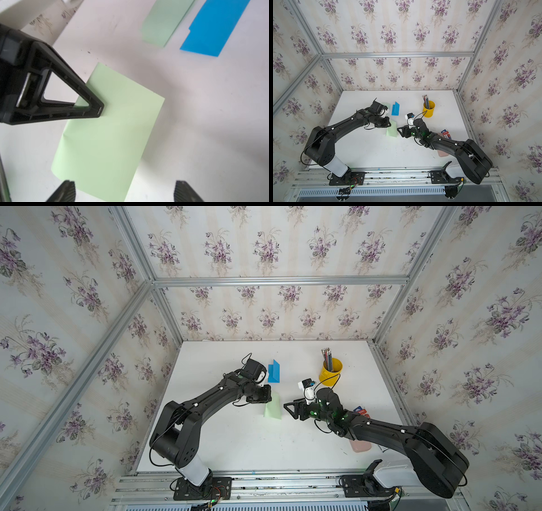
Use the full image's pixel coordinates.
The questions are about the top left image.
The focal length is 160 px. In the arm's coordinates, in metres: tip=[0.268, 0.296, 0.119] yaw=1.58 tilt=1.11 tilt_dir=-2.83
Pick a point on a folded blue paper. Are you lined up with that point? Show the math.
Folded blue paper: at (217, 10)
Where the gripper would land, going straight down: (174, 197)
Offset right in the image ≈ 0.107 m
Offset up in the image ≈ 0.213 m
Image right, in the arm's axes = (cos(yaw), sin(yaw)) = (cos(1.58), sin(1.58)) = (-0.009, 1.000)
Image up, in the arm's axes = (-sin(yaw), cos(yaw)) = (-1.000, -0.009)
Move = offset right × image right + offset up × image up = 0.107 × (-0.009, 1.000) + 0.213 × (-1.000, -0.009) = (-0.214, 0.105) m
New position = tip + move = (0.268, 0.296) + (-0.214, 0.105) = (0.054, 0.401) m
Length of the move = √((-0.214)² + 0.105²) = 0.238 m
Lined up (within 0.02 m)? 0.238 ≥ 0.02, so no
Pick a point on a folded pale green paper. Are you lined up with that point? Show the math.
Folded pale green paper: at (169, 14)
Where the gripper would land, going straight down: (174, 197)
Offset right in the image ≈ 0.044 m, ignoring height (the point only appears left of the landing spot because of the viewpoint)
Offset up in the image ≈ 0.281 m
Image right, in the arm's axes = (cos(yaw), sin(yaw)) = (cos(1.58), sin(1.58)) = (-0.009, 1.000)
Image up, in the arm's axes = (-sin(yaw), cos(yaw)) = (-1.000, -0.009)
Move = offset right × image right + offset up × image up = 0.044 × (-0.009, 1.000) + 0.281 × (-1.000, -0.009) = (-0.281, 0.041) m
New position = tip + move = (0.268, 0.296) + (-0.281, 0.041) = (-0.013, 0.337) m
Length of the move = √((-0.281)² + 0.041²) = 0.284 m
Lined up (within 0.02 m)? 0.284 ≥ 0.02, so no
